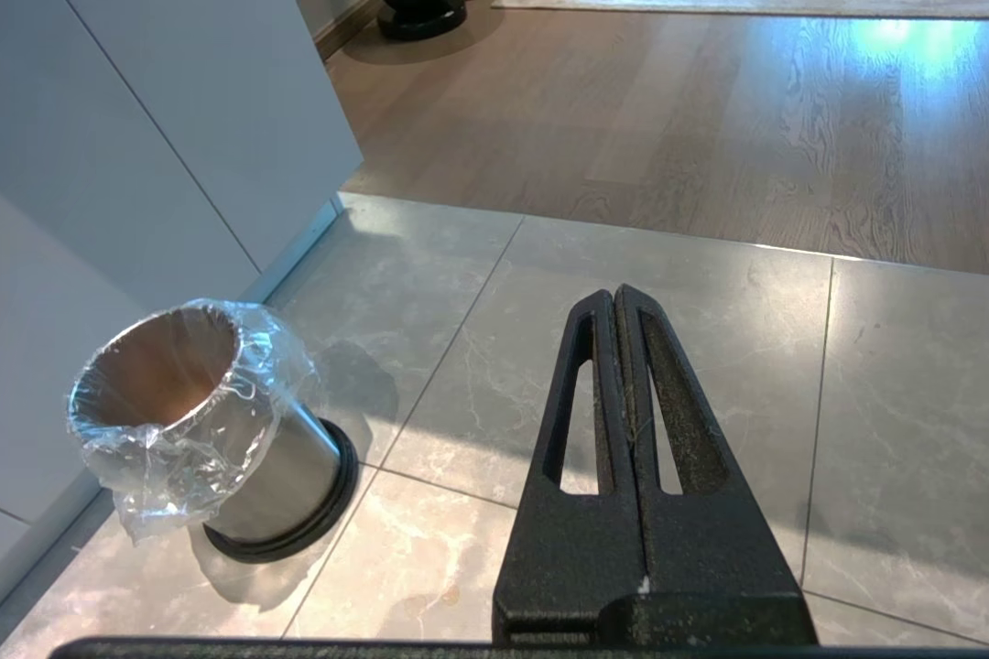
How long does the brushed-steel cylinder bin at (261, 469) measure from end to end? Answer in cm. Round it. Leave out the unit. 35
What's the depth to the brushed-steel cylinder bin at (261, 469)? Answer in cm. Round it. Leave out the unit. 69
